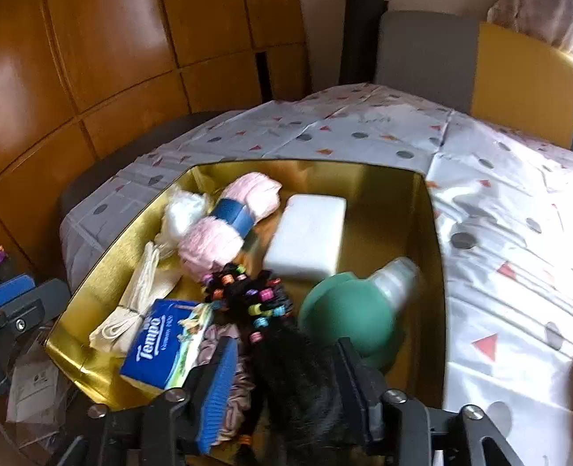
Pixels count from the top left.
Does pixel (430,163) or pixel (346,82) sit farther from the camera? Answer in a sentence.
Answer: The more distant is pixel (346,82).
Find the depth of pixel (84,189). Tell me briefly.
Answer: 20.9 in or so.
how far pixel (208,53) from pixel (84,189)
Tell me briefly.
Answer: About 27.1 in apart.
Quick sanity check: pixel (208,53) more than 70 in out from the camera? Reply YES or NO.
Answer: NO
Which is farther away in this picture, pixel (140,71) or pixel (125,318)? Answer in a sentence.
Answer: Pixel (140,71) is more distant.
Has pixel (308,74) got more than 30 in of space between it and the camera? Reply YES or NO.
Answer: YES
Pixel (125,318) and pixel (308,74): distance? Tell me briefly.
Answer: Straight line: 57.9 in.
